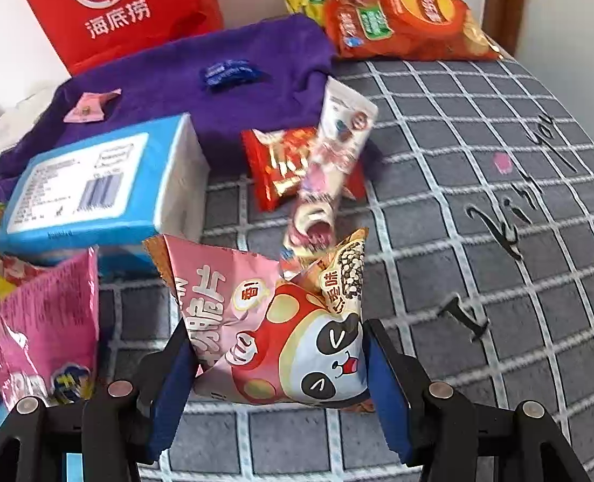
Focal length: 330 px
Looking through the camera, the point at (185, 16) is about 0.322 m away.
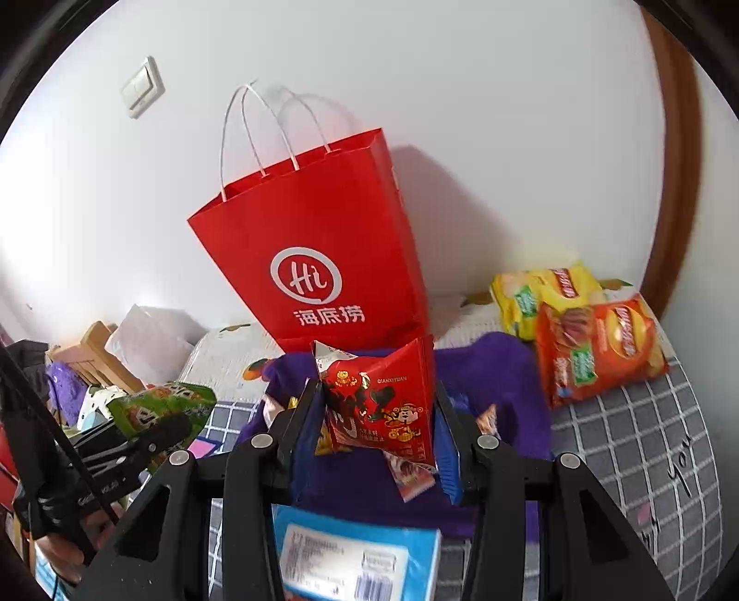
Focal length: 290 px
Looking through the camera, the point at (295, 105) is about 0.275 m away.
